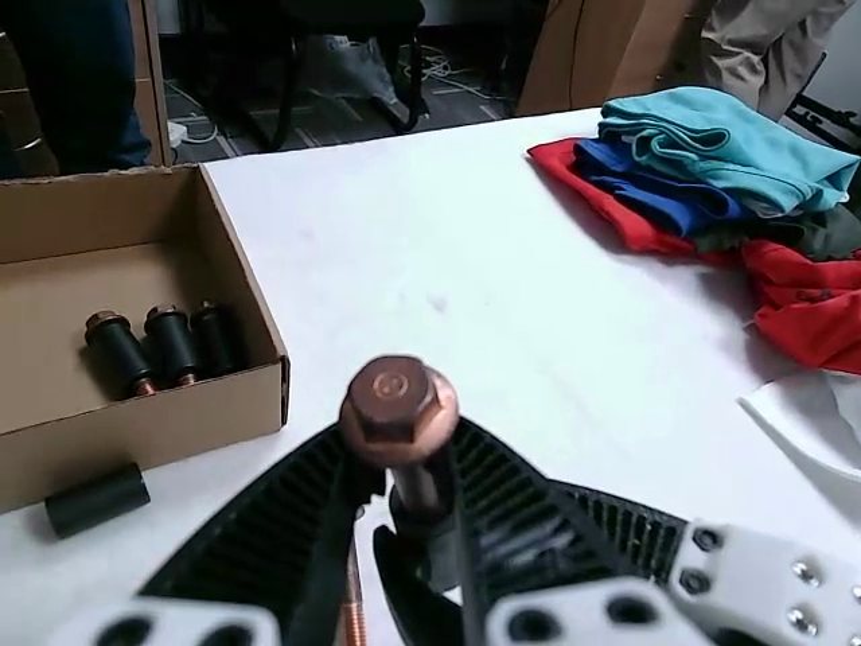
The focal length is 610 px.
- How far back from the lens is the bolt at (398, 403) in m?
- 0.106 metres.
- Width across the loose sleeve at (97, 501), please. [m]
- 0.018 metres.
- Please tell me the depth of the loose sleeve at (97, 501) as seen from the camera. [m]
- 0.251 metres.
